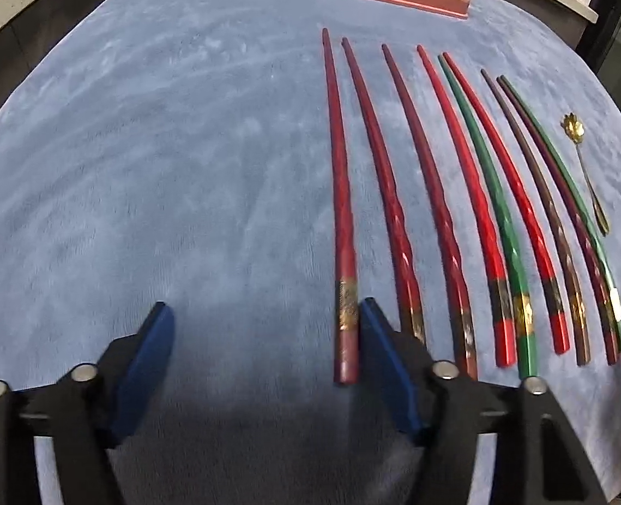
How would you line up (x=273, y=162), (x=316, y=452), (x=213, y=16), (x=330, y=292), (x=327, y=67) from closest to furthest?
(x=316, y=452)
(x=330, y=292)
(x=273, y=162)
(x=327, y=67)
(x=213, y=16)

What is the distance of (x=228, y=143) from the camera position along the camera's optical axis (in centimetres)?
15.6

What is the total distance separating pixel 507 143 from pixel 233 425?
227mm

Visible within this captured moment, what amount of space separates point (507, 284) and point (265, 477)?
133 mm

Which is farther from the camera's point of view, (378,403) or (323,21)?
(323,21)

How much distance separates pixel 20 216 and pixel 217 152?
0.11 metres

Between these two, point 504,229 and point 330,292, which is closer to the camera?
point 330,292

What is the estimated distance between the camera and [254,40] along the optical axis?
0.670 feet

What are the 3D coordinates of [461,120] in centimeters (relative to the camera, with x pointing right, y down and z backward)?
(10.3, -8.3, -19.4)

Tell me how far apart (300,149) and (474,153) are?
109 mm

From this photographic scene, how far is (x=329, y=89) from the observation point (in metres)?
0.18

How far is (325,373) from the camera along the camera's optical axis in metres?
0.12

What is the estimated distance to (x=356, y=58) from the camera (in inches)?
8.23

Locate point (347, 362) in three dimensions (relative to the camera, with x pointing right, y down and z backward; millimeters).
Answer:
(14, 40, -118)

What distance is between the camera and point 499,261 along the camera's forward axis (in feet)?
0.47

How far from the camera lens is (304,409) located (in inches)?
4.34

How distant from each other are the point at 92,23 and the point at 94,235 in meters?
0.25

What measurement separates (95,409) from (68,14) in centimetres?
56.4

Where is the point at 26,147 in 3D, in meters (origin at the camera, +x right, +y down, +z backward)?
(-0.167, -0.059, -0.139)

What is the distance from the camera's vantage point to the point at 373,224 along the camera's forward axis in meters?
0.15

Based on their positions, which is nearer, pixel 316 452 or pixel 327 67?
pixel 316 452

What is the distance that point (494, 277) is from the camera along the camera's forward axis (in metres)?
0.14

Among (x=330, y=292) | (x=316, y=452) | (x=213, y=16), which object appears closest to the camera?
(x=316, y=452)
